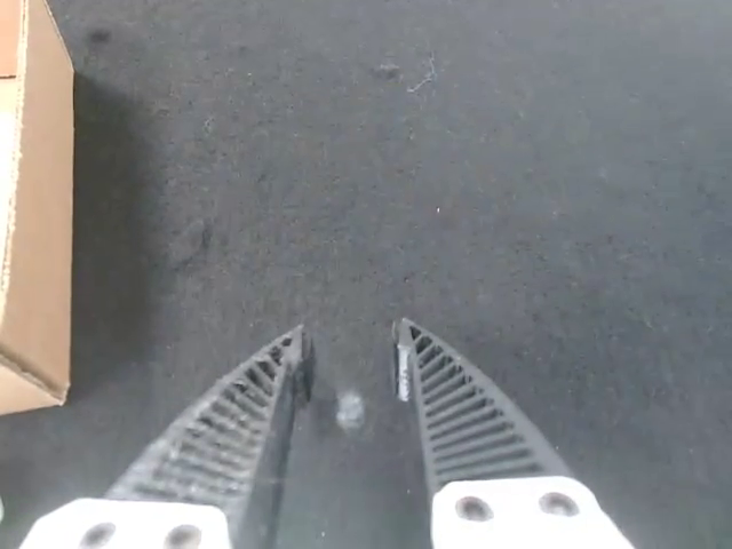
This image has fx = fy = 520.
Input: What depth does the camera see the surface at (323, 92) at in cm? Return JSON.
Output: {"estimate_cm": 23.1}
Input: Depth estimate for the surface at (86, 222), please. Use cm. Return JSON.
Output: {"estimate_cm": 19.0}
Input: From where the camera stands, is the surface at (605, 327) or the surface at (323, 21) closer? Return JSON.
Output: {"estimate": "surface at (605, 327)"}
